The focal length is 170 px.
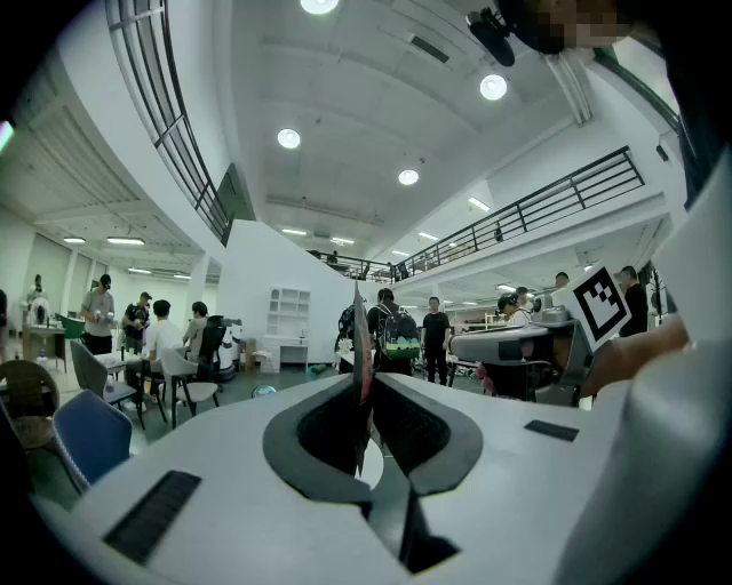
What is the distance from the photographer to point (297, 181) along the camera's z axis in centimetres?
565.0

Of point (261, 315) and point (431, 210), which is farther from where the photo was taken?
point (431, 210)

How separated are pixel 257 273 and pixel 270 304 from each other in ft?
2.912

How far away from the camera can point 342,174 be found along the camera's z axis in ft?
17.952

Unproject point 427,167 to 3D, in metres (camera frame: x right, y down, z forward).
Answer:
(2.017, -4.068, 4.880)

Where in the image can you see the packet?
(361, 333)

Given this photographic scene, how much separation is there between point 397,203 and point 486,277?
4.624 m

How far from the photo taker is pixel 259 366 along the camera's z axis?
147.14 inches

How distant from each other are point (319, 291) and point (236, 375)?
2.872 meters

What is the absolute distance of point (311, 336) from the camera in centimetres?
438.4

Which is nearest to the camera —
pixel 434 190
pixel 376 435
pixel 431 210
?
pixel 376 435

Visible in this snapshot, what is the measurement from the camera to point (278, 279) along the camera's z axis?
4253 mm

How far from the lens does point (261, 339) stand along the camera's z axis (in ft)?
12.529

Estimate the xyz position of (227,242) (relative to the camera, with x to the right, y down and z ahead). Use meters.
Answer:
(-3.752, -1.263, 3.850)

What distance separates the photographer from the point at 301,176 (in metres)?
5.448

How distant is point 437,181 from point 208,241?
698.1 cm

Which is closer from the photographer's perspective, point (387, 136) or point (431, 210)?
point (387, 136)

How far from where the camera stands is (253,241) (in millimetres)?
4112
